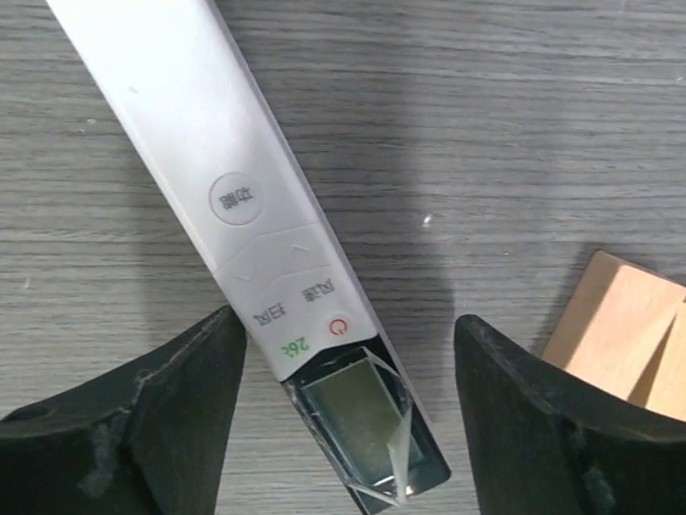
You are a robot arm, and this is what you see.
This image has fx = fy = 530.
Depth of the spot at pixel [487, 413] from the viewer? Approximately 11.0 centimeters
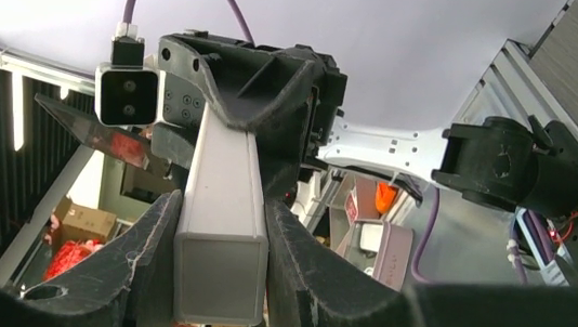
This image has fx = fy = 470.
Depth of the spot at pixel [11, 20] from the viewer? Approximately 77.0 centimeters
